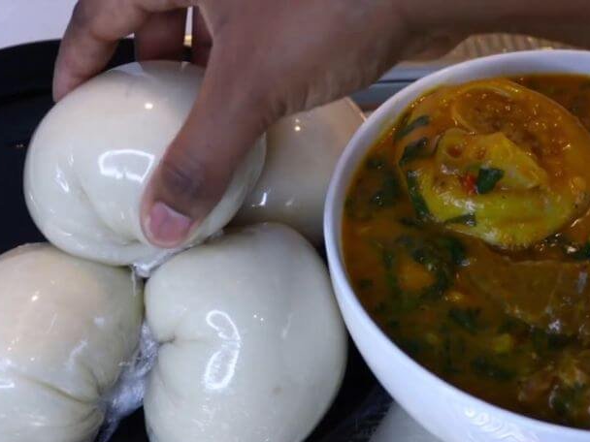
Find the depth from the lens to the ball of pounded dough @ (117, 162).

around 505 millimeters

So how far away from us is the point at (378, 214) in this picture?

around 531 millimeters

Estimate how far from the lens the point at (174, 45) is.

around 612 millimeters

